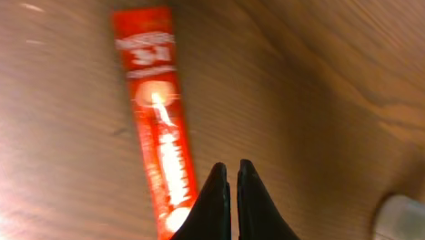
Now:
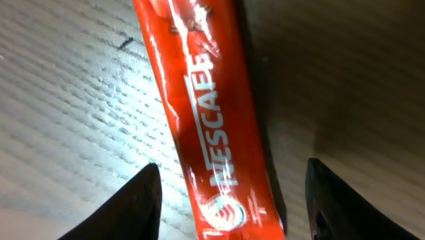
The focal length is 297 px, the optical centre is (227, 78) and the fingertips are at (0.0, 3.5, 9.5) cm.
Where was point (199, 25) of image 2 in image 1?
[171, 119]
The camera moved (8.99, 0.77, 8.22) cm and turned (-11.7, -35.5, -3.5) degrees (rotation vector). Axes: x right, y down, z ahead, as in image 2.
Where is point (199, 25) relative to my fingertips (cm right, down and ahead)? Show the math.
In image 1: (171, 119)
Lens distortion: small
Without the rotation = (171, 119) rotated by (11.7, 35.5, 3.5) degrees = (364, 59)
Disparity in x = 364 - 199 = 165 px
Pixels from centre = 364 - 227 = 137 px
Depth = (focal length * move right - pixels from centre * move ahead) / disparity = (297 * 8.99 - 137 * 8.22) / 165 = (2670.03 - 1126.14) / 165 = 1543.89 / 165 = 9.4 cm
Right of the camera = (x - centre x) * depth / focal length = (199 - 227) * 9.4 / 297 = -0.9 cm
Down from the camera = (y - centre y) * depth / focal length = (25 - 78) * 9.4 / 297 = -1.7 cm
From the fingertips = (right, down, depth) - fingertips = (-0.9, -1.7, 9.4) - (0.0, 3.5, 9.5) = (-0.9, -5.2, -0.1) cm
Would the fingertips close on that exact spot? no
